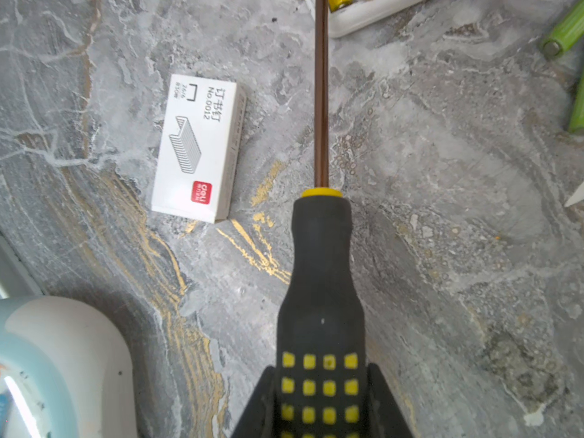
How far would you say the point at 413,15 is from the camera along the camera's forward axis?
0.131 meters

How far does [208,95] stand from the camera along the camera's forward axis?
0.132m

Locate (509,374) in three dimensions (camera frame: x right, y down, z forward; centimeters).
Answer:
(9.4, 6.2, 12.5)

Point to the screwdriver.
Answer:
(322, 272)

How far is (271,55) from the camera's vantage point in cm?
14.3

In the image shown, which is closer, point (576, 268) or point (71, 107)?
point (576, 268)

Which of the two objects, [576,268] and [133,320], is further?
[133,320]

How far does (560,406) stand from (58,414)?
0.652 feet

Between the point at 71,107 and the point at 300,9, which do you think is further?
the point at 71,107

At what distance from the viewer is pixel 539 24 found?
120 millimetres

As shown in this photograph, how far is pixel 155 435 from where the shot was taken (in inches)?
6.11

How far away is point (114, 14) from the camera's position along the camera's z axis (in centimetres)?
15.8

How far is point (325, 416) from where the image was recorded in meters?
0.067

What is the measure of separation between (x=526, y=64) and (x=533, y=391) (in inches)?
5.19

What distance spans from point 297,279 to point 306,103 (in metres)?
0.089

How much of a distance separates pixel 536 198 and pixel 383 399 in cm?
11.1

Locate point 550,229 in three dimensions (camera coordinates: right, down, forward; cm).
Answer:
(11.1, 0.4, 12.1)

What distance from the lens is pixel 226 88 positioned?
5.16 inches
